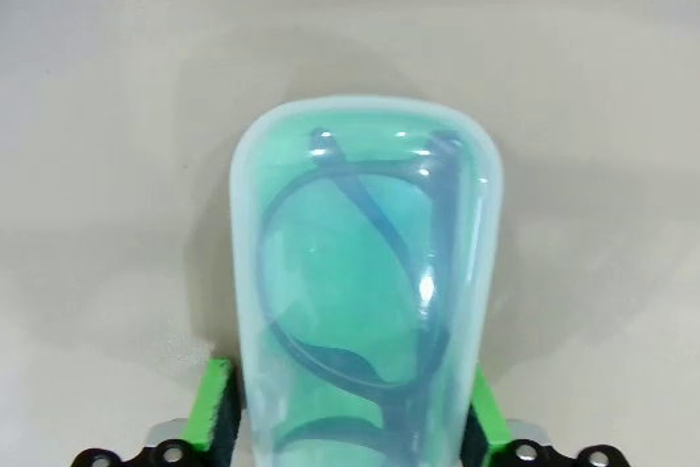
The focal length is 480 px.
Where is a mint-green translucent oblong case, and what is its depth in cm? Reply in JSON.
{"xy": [368, 196], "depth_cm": 11.1}
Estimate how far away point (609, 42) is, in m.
0.11
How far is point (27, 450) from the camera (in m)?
0.16
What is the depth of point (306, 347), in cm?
12.1
